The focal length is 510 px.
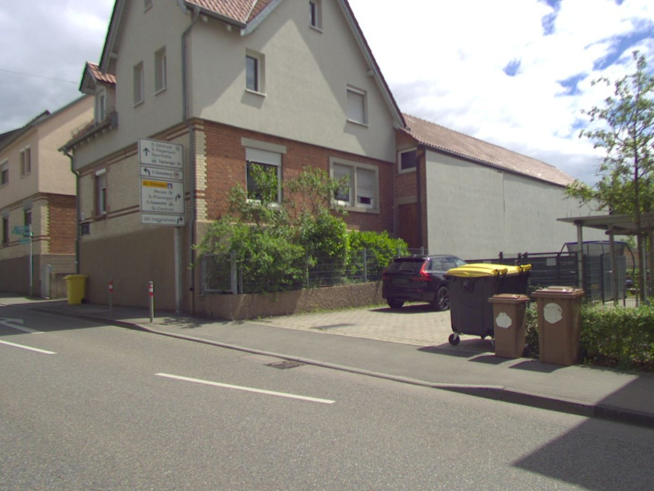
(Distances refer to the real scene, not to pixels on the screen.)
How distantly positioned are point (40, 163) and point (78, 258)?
6.71 meters

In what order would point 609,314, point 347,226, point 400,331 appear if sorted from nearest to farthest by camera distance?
1. point 609,314
2. point 400,331
3. point 347,226

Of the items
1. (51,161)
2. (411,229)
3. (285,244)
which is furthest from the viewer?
(51,161)

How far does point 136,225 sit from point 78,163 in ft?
18.4

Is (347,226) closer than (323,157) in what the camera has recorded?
Yes

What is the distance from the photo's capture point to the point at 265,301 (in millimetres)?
13592

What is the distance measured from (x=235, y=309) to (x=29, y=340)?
4.44m

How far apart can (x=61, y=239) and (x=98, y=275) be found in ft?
24.1

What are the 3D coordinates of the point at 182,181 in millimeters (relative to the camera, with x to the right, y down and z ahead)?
(-4012, -1710, 14423)

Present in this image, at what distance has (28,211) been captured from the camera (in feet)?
86.5

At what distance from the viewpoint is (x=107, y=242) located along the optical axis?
18.5m

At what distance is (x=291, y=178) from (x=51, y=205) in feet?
46.8

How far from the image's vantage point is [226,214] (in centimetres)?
1378

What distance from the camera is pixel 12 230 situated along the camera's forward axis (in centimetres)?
2778

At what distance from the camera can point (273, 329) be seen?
10.9 meters

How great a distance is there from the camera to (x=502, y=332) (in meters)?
7.46

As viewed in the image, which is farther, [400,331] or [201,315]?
[201,315]

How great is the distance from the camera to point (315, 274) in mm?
15480

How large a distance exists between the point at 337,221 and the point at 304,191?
201 cm

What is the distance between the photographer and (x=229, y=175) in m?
15.1

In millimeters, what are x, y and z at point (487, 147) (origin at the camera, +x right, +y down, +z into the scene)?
(8958, -5308, 28233)

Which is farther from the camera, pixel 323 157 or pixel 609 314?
pixel 323 157

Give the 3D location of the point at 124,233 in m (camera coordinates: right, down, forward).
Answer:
(-6.81, -0.37, 17.55)
